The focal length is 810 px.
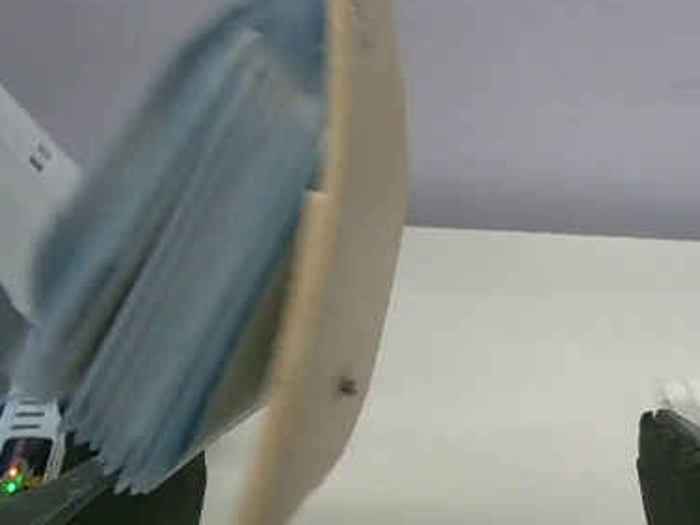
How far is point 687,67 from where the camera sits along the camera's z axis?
2.337ft

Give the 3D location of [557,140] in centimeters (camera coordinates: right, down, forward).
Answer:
(19.7, -11.4, 75.4)

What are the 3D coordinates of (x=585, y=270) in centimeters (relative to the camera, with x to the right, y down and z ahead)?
(21.6, 0.8, 72.0)

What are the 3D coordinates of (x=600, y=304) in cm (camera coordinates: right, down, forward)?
(21.8, 3.6, 68.1)

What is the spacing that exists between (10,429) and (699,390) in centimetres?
48.1

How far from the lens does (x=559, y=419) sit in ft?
1.871

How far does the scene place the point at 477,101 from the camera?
729mm

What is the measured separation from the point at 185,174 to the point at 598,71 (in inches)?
26.78

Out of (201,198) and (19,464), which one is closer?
(201,198)

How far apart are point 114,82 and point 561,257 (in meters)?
0.417

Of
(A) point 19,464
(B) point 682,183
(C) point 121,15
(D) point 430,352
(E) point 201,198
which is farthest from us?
(B) point 682,183

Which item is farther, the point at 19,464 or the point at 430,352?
the point at 430,352

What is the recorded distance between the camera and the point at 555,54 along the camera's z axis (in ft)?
2.305

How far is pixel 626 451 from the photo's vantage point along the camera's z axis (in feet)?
1.798

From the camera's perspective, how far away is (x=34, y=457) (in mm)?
513

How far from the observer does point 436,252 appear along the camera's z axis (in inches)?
28.45

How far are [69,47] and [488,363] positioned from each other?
0.425 meters

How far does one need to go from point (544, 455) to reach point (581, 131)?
0.339 metres

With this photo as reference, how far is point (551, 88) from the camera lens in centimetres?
72.1

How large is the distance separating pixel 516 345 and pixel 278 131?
0.562 m

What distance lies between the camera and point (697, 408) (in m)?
0.566

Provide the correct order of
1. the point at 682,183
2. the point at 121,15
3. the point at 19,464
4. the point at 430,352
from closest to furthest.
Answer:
1. the point at 19,464
2. the point at 430,352
3. the point at 121,15
4. the point at 682,183

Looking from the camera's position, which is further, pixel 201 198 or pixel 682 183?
pixel 682 183
